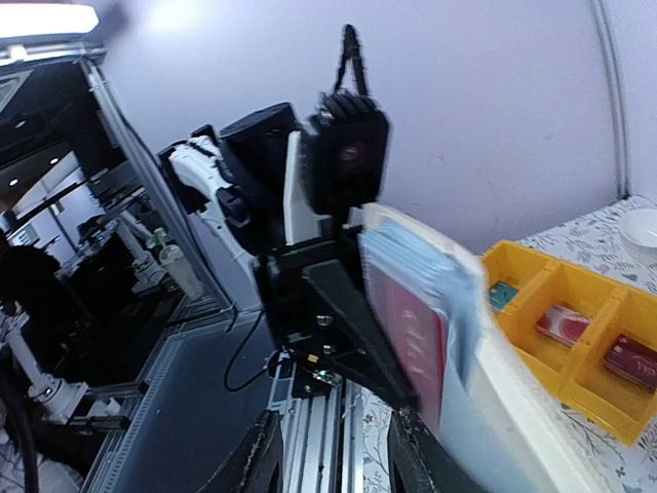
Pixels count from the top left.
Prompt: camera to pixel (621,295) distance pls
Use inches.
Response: 13.6in

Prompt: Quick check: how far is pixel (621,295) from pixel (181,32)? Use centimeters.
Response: 85.9cm

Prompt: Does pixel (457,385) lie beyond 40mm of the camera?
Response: yes

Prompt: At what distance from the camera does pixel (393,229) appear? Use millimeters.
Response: 130mm

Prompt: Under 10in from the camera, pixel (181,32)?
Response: no

